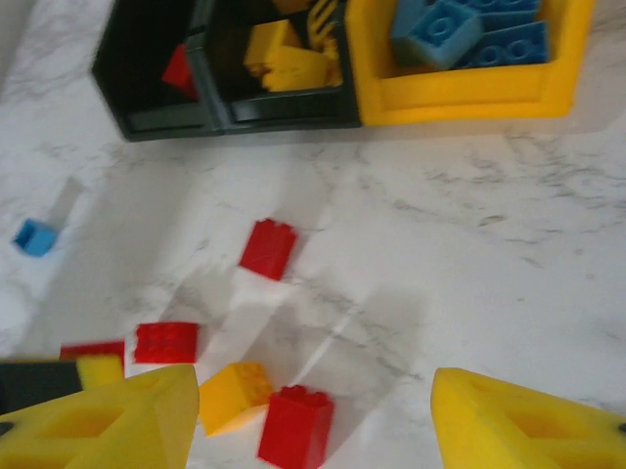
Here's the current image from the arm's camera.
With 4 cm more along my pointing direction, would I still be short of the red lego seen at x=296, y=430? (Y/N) Y
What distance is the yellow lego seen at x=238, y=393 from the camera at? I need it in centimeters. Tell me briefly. 24.3 cm.
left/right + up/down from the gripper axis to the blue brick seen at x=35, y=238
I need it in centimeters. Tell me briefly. Move 29.4 cm left and 9.6 cm down.
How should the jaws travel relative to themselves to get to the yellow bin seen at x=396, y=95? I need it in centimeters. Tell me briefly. 5.0 cm right, 5.3 cm up and 18.7 cm forward, gripper frame.
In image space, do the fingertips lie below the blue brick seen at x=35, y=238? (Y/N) Y.
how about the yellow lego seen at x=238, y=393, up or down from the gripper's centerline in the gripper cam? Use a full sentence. Shift down, then it points at the yellow lego seen at x=238, y=393.
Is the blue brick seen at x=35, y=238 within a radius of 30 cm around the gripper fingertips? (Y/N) N
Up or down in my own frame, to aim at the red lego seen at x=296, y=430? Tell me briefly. Down from the camera's view.
